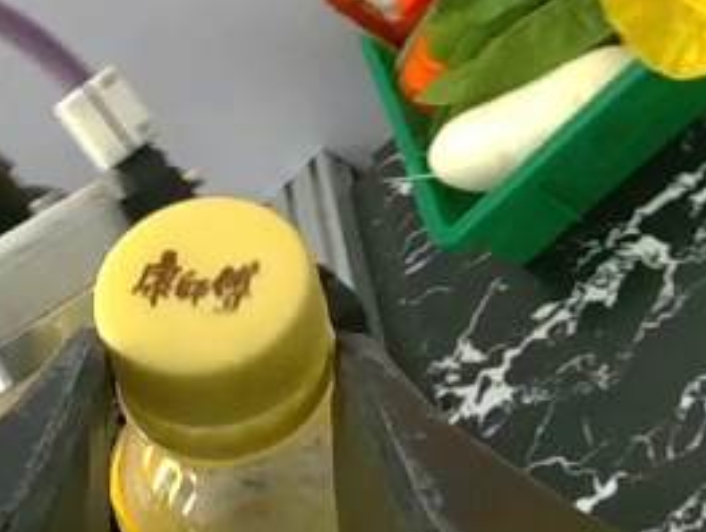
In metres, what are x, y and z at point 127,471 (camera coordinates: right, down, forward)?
(-0.034, 0.031, 0.158)

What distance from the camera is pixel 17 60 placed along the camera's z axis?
2.463ft

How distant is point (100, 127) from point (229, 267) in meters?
0.096

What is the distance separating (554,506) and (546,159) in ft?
1.557

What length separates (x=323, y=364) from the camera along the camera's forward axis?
0.142 m

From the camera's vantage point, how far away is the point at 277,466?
148 mm

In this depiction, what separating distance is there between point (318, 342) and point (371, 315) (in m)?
0.572

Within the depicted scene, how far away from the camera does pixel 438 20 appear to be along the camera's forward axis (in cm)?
64.5

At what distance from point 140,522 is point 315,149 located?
701 mm

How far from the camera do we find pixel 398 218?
73.4 cm

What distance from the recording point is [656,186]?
571 mm

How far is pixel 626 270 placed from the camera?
1.841 feet

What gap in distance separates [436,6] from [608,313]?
22.0cm

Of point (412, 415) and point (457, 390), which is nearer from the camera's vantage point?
point (412, 415)

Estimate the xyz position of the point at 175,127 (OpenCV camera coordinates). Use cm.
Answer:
(-14.0, -10.9, 81.4)

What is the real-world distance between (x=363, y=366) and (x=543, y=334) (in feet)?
1.543

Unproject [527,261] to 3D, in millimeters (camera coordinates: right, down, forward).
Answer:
(98, -3, 618)

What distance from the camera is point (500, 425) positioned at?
580mm

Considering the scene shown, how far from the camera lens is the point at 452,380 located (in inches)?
24.53
